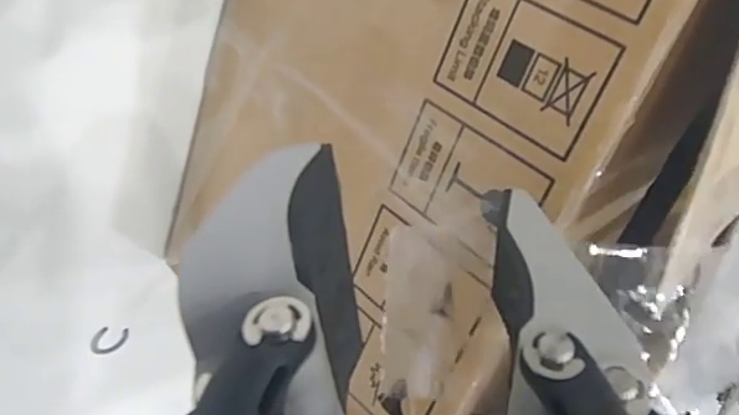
Pushing the labelled box located at (x=514, y=59) rightward: does that bring it nearer the image centre? No
Which way should a virtual pan shift the view, right or left, so that the labelled box located at (x=514, y=59) drifts toward the centre? Right
